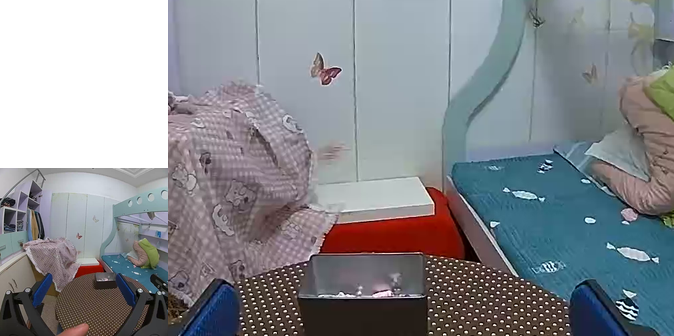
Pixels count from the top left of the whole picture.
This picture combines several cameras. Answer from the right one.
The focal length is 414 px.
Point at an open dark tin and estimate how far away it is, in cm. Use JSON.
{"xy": [362, 298], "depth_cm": 42.1}
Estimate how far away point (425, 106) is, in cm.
173.9
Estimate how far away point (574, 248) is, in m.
1.14
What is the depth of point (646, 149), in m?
1.32
